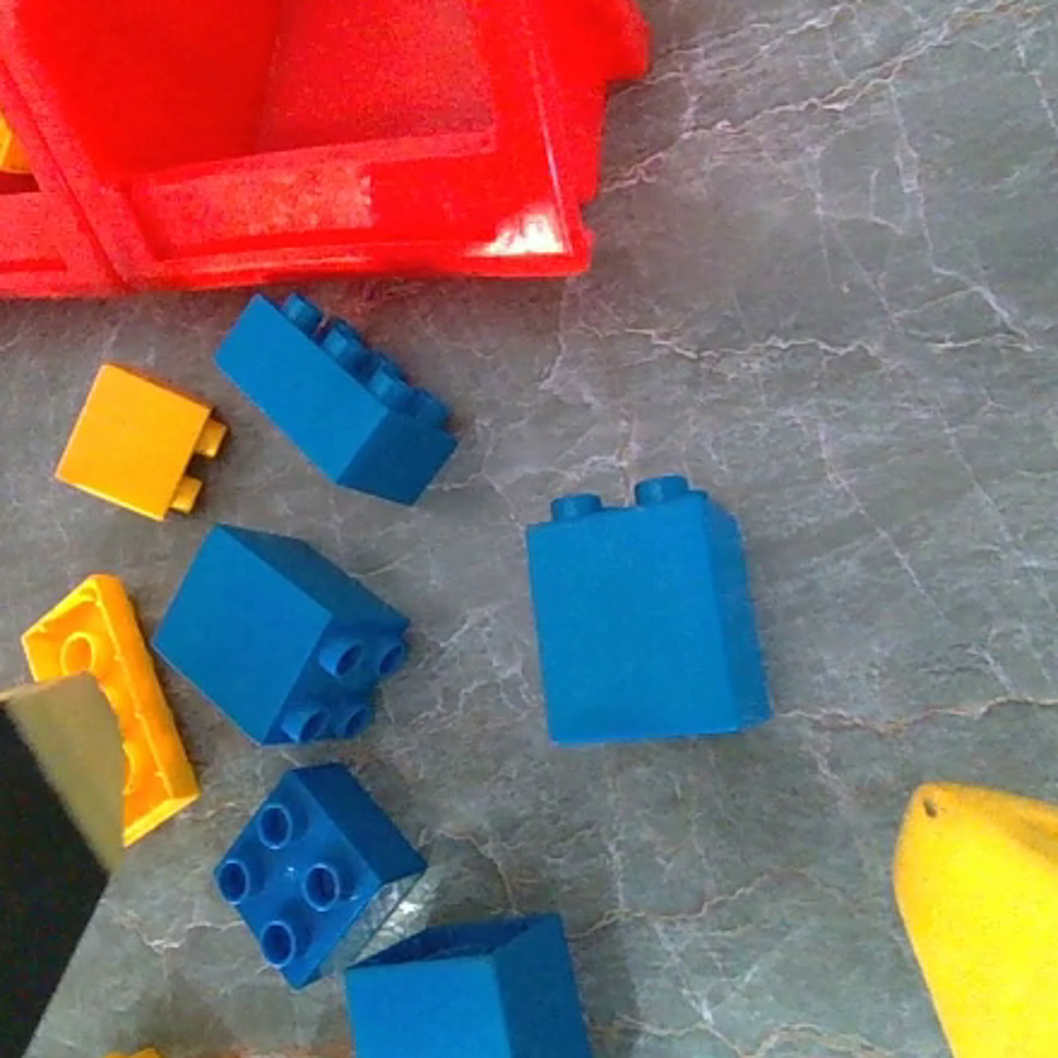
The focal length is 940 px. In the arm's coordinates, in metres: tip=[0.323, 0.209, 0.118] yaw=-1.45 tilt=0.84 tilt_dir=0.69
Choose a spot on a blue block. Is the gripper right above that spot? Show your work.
Blue block: pixel (640, 592)
Spot straight below the gripper: (701, 763)
Gap right in the image ≈ 0.001 m
Gap up in the image ≈ 0.029 m
Image right, in the arm's axes = (cos(yaw), sin(yaw)) = (cos(-1.45), sin(-1.45)) = (0.121, -0.993)
Image up, in the arm's axes = (-sin(yaw), cos(yaw)) = (0.993, 0.121)
Move = gap right * image right + gap up * image up = 0.001 * (0.121, -0.993) + 0.029 * (0.993, 0.121) = (0.029, 0.003) m
New position = tip + move = (0.323, 0.209) + (0.029, 0.003) = (0.352, 0.212) m
Distance to move = sqrt(0.029^2 + 0.003^2) = 0.029 m
Lined up (within 0.02 m)? 0.029 >= 0.02, so no
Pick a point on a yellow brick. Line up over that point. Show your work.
Yellow brick: pixel (90, 633)
Spot straight below the gripper: (701, 763)
Gap right in the image ≈ -0.153 m
Gap up in the image ≈ 0.028 m
Image right, in the arm's axes = (cos(yaw), sin(yaw)) = (cos(-1.45), sin(-1.45)) = (0.121, -0.993)
Image up, in the arm's axes = (-sin(yaw), cos(yaw)) = (0.993, 0.121)
Move = gap right * image right + gap up * image up = -0.153 * (0.121, -0.993) + 0.028 * (0.993, 0.121) = (0.009, 0.155) m
New position = tip + move = (0.323, 0.209) + (0.009, 0.155) = (0.332, 0.364) m
Distance to move = sqrt(0.009^2 + 0.155^2) = 0.155 m
Already lined up (within 0.02 m)? 0.155 >= 0.02, so no
